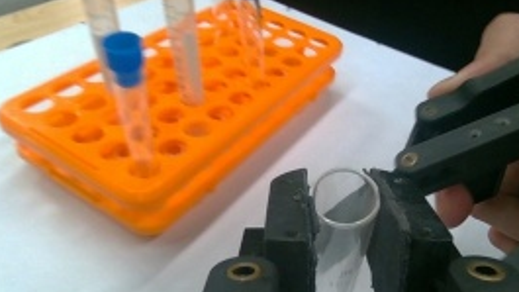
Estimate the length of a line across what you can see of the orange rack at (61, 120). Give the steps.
Physical size ≈ 24.0 cm
Edges: (54, 180), (340, 46)
Apparent size = √((340 - 54)² + (180 - 46)²) = 316 px
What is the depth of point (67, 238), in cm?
25.4
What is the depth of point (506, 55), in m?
0.193
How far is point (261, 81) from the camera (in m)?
0.309
